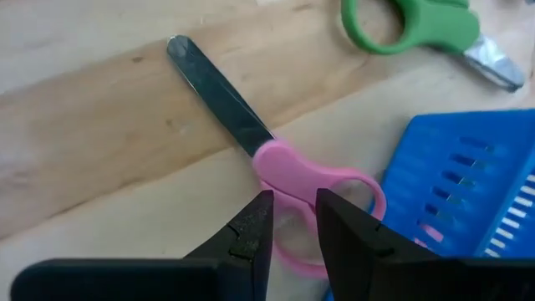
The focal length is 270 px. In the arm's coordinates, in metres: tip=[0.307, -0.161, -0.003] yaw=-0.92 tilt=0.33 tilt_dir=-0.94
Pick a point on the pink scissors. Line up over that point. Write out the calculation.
Pink scissors: pixel (276, 168)
Spot straight below the gripper: (287, 191)
Error right in the picture ≈ -0.005 m
Error up in the picture ≈ 0.011 m
Picture right, in the arm's axes = (cos(yaw), sin(yaw)) = (cos(-0.92), sin(-0.92)) = (0.606, -0.796)
Picture up, in the arm's axes = (-sin(yaw), cos(yaw)) = (0.796, 0.606)
Move = error right × picture right + error up × picture up = -0.005 × (0.606, -0.796) + 0.011 × (0.796, 0.606) = (0.006, 0.011) m
Target = tip + move = (0.307, -0.161) + (0.006, 0.011) = (0.313, -0.150) m
Distance to move = √(0.006² + 0.011²) = 0.013 m
Lined up already (within 0.02 m)? 0.013 < 0.02, so yes
